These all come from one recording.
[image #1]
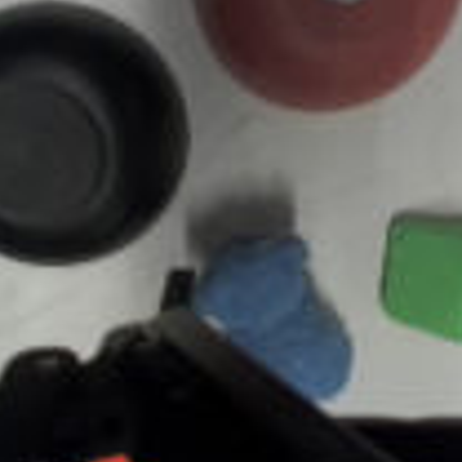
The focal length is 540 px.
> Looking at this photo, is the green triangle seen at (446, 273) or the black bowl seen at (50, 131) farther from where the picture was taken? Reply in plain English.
For the green triangle seen at (446, 273) versus the black bowl seen at (50, 131), the deeper object is the green triangle.
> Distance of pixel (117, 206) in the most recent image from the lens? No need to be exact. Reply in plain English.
From the lens, pixel (117, 206) in the most recent image is about 13 inches away.
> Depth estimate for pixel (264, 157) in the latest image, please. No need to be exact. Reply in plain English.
Pixel (264, 157) in the latest image sits 15 inches from the camera.
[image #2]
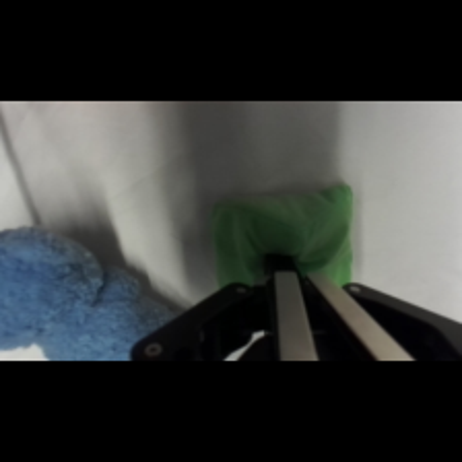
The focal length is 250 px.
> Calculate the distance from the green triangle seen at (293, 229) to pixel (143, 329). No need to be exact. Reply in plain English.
In the real scene, the green triangle seen at (293, 229) and pixel (143, 329) are separated by 4 inches, point to point.
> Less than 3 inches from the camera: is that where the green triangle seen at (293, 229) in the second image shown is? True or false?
false
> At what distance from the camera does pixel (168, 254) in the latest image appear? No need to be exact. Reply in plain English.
Pixel (168, 254) in the latest image lies at roughly 7 inches from the camera.
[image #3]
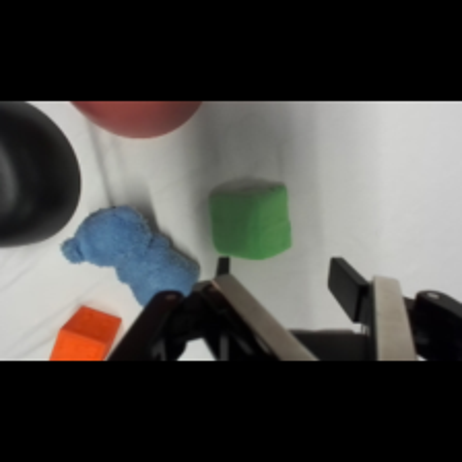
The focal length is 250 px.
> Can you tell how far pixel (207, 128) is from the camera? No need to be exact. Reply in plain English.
Pixel (207, 128) has a depth from the camera of 11 inches.
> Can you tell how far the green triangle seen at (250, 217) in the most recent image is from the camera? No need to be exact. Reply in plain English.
The photo places the green triangle seen at (250, 217) in the most recent image at a depth of 11 inches.
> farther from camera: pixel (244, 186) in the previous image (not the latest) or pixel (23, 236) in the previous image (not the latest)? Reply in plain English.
Out of pixel (244, 186) in the previous image (not the latest) and pixel (23, 236) in the previous image (not the latest), the one further from the camera is pixel (244, 186) in the previous image (not the latest).
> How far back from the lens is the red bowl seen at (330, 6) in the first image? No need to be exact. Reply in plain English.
In camera coordinates, the red bowl seen at (330, 6) in the first image has a depth of 13 inches.
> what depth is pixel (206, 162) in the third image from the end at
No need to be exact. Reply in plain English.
The photo places pixel (206, 162) in the third image from the end at a depth of 15 inches.
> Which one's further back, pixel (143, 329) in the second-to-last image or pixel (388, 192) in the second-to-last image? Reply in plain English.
Between pixel (143, 329) in the second-to-last image and pixel (388, 192) in the second-to-last image, the object deeper in the scene is pixel (388, 192) in the second-to-last image.
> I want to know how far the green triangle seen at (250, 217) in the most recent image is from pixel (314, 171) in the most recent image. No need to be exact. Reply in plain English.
In the real scene, the green triangle seen at (250, 217) in the most recent image and pixel (314, 171) in the most recent image are separated by 4 inches, point to point.
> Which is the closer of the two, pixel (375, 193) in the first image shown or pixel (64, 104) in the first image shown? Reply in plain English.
Looking at pixel (375, 193) in the first image shown and pixel (64, 104) in the first image shown, what sits nearer the lens is pixel (64, 104) in the first image shown.
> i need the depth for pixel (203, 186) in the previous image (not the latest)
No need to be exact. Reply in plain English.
Looking through the camera, pixel (203, 186) in the previous image (not the latest) is about 7 inches away.
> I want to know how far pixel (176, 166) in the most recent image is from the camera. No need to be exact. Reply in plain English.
Seen from the camera, pixel (176, 166) in the most recent image lies at a depth of 12 inches.
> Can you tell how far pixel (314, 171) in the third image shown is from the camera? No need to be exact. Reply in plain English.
The camera is separated from pixel (314, 171) in the third image shown by 12 inches.
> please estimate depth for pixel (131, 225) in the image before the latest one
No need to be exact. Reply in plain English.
Along the camera's viewing axis, pixel (131, 225) in the image before the latest one is 7 inches out.
